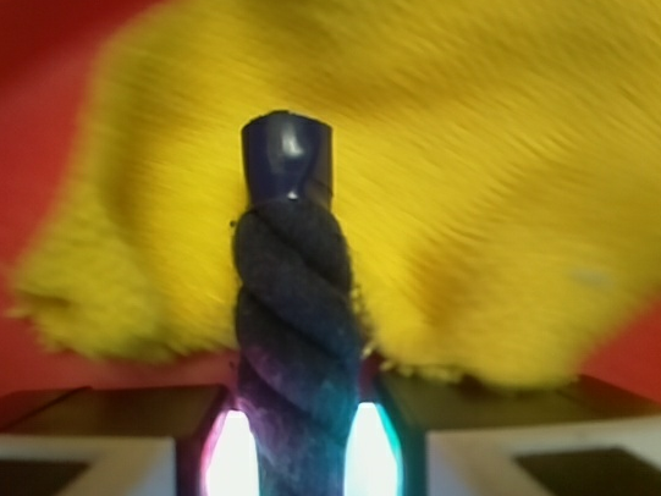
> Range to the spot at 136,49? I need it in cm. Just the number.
6.9
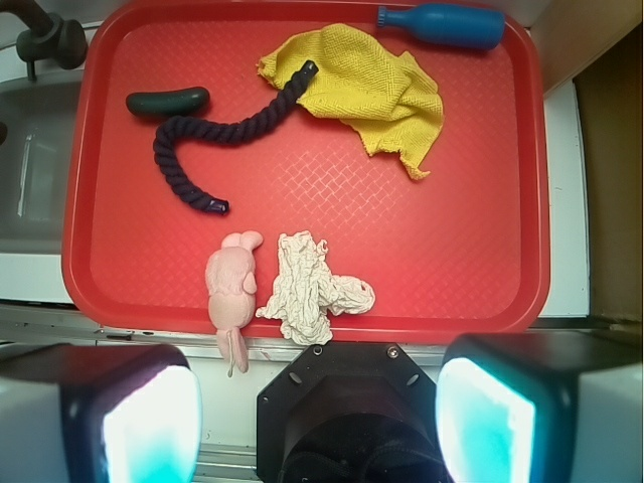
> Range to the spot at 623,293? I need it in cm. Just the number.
25.7
